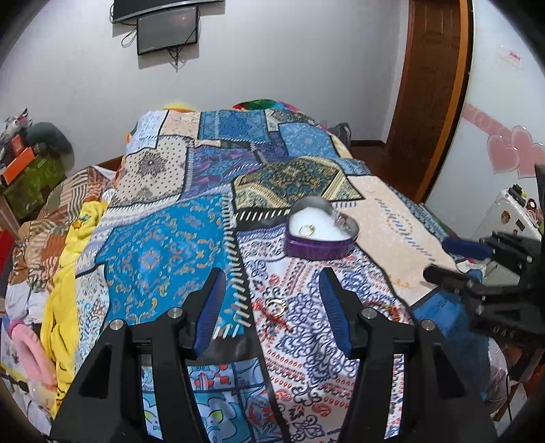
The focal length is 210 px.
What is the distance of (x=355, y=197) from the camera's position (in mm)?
370

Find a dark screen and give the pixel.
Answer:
(167, 30)

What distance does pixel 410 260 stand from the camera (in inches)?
9.84

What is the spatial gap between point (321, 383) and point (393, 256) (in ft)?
0.65

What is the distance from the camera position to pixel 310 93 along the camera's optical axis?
4.823ft

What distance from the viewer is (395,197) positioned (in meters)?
0.38

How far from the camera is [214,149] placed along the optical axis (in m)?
0.59

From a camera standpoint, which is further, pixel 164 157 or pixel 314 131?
pixel 314 131

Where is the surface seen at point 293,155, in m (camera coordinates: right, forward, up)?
(0.068, 0.665, 0.211)

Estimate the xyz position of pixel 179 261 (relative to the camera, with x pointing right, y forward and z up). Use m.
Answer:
(-0.120, 0.247, -0.053)

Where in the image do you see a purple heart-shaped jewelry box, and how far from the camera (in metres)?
[318, 234], 0.262 metres

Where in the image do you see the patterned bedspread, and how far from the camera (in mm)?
(163, 238), 277 mm

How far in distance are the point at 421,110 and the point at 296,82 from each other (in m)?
1.20

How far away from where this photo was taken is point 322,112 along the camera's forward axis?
1630mm

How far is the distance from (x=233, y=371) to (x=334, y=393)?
0.323 feet

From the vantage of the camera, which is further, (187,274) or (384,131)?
(384,131)

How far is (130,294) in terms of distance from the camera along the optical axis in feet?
0.71

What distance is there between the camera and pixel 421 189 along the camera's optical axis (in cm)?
110.3

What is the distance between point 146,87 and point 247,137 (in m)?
0.99

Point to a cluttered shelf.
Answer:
(24, 163)

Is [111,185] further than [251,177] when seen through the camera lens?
Yes

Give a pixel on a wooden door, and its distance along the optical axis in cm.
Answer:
(429, 85), 118.6 cm
